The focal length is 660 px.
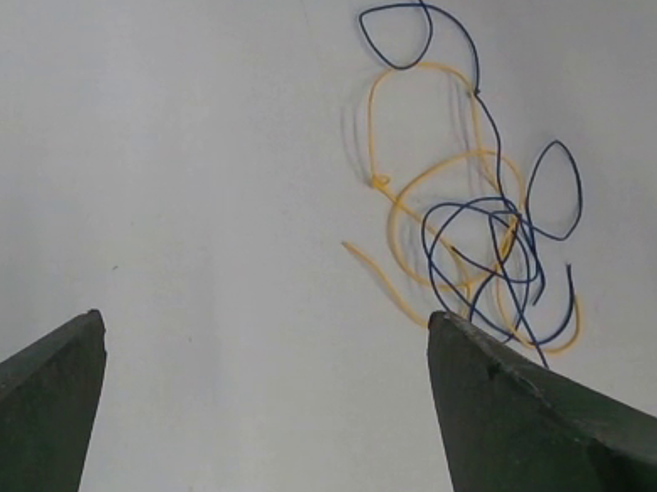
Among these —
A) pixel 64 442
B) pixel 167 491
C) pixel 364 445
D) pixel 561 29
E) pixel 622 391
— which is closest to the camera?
pixel 64 442

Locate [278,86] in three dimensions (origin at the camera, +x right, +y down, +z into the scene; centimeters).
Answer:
(-3.1, -9.8, 40.4)

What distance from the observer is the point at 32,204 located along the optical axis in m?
0.340

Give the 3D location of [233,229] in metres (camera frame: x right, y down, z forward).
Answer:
(-0.055, -0.009, 0.375)

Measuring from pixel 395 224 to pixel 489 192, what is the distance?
73mm

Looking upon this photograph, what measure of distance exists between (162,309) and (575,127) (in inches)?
12.23

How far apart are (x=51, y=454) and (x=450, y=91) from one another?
0.384 metres

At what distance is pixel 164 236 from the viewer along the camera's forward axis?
1.183ft

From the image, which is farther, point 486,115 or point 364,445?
point 486,115

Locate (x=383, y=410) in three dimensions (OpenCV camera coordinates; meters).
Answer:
(0.031, 0.094, 0.382)

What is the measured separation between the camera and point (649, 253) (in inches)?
18.50

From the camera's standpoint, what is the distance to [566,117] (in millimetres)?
472

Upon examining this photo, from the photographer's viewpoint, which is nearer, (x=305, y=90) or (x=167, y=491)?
(x=167, y=491)

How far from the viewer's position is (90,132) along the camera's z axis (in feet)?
1.178

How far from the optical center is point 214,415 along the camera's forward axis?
1.146 feet

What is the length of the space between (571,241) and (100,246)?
0.993 ft

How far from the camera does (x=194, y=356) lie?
0.352 metres

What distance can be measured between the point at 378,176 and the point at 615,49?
0.739ft

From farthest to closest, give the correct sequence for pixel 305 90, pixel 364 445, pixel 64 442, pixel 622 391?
pixel 622 391 > pixel 305 90 > pixel 364 445 > pixel 64 442

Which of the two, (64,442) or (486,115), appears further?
(486,115)

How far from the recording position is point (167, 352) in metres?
0.348

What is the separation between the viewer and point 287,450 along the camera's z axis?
35.9 centimetres

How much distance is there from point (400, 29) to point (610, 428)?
39.5cm
